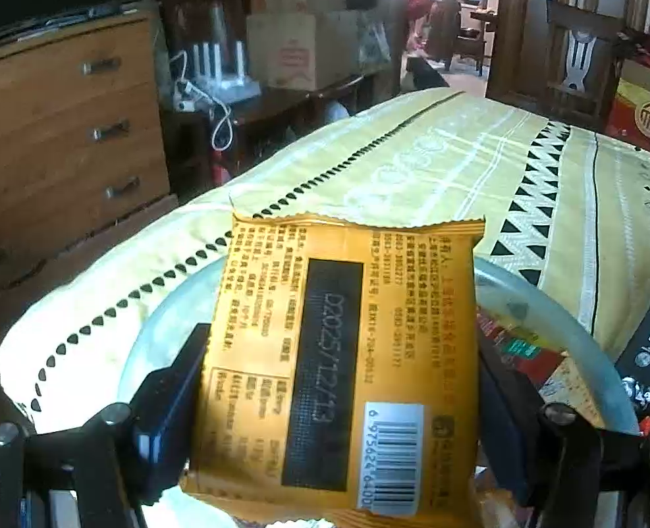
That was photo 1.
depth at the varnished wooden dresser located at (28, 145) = 0.729 m
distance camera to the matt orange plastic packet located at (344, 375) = 0.091 m
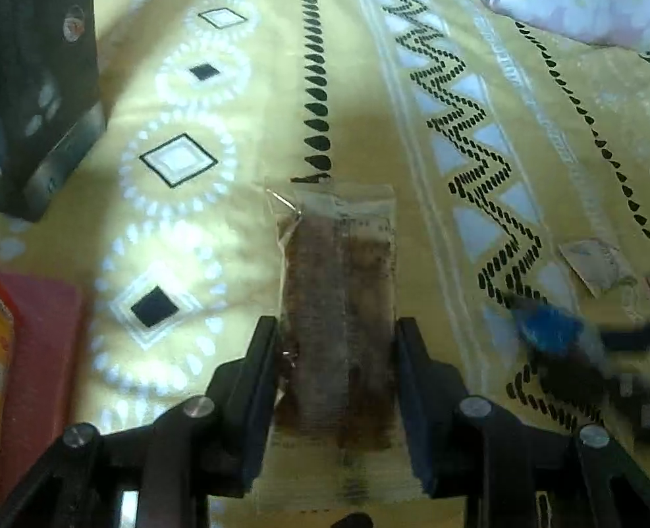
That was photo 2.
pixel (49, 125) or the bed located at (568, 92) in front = Pixel (49, 125)
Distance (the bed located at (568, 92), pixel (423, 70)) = 0.218 m
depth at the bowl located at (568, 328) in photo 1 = 0.285 m
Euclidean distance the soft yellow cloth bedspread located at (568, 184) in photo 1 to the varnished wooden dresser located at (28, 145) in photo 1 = 1.217 m
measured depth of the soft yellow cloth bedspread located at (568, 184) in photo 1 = 0.729 m
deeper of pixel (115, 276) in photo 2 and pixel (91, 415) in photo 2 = Pixel (115, 276) in photo 2
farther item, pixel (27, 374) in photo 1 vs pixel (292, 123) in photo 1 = Pixel (292, 123) in photo 1
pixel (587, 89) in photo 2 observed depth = 0.422 m
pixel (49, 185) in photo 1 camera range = 0.820 m
